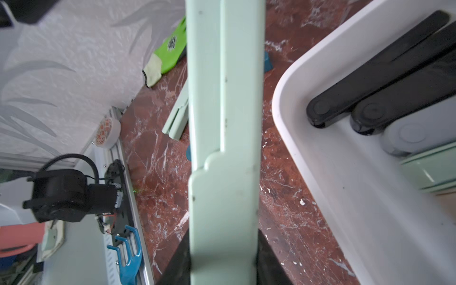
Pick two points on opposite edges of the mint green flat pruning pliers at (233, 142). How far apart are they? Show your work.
Physical size: about 2.9 cm
Edge pixels: (190, 142), (261, 142)
Apparent size = 261 - 190 = 71 px
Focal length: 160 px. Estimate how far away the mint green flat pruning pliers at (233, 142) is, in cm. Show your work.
Depth = focal length * physical size / apparent size = 160 * 2.9 / 71 = 6.5 cm
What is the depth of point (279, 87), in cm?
17.0
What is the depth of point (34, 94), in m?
0.447
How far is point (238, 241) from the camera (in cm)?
6.9
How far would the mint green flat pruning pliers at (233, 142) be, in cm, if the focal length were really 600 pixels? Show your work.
Depth = focal length * physical size / apparent size = 600 * 2.9 / 71 = 24.5 cm
